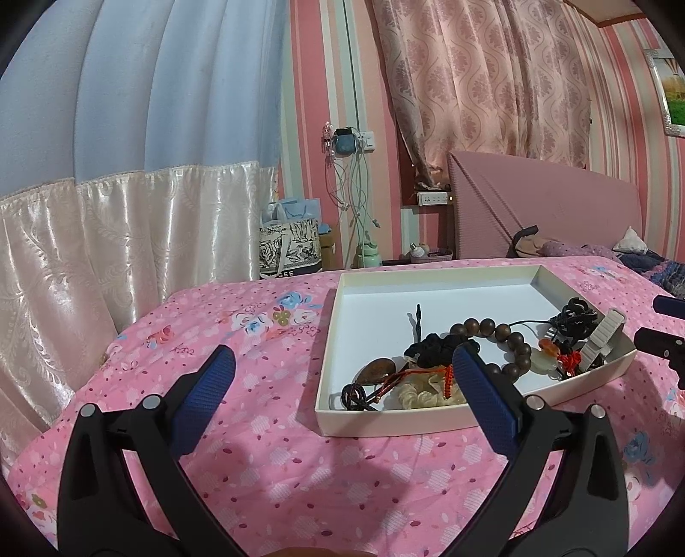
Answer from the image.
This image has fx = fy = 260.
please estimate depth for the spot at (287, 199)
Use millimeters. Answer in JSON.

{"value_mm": 1115}

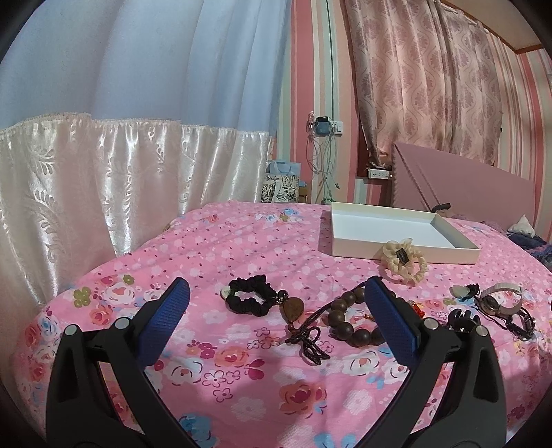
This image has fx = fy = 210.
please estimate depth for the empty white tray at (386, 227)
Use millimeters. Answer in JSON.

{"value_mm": 462}

